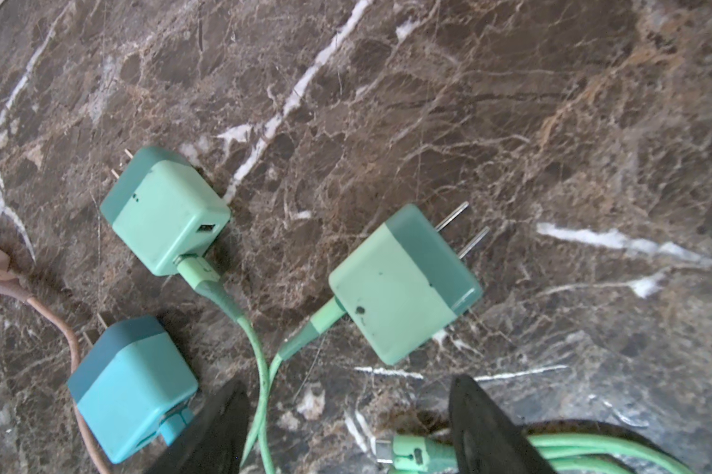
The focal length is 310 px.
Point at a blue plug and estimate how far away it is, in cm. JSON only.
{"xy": [132, 384], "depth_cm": 13.8}
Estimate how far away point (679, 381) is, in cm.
11.4
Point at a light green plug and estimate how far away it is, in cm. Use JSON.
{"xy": [401, 283], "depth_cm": 11.4}
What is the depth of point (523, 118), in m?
0.131
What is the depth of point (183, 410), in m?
0.146
